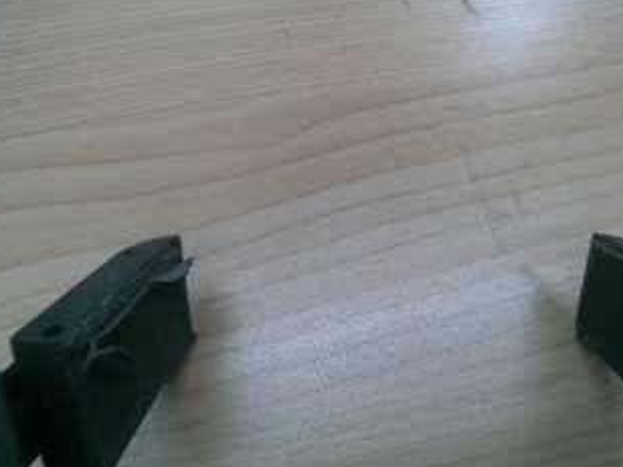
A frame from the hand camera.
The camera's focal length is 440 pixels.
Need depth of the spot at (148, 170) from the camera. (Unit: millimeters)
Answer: Around 124 mm.
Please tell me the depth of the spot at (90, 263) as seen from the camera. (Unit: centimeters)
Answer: Around 11.2 cm.
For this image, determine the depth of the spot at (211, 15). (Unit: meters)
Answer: Around 0.152 m.
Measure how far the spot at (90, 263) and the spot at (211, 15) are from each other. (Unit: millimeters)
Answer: Around 94 mm.
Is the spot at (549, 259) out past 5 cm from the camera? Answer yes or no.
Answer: Yes.
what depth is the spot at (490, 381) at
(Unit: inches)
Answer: Around 3.7 in.
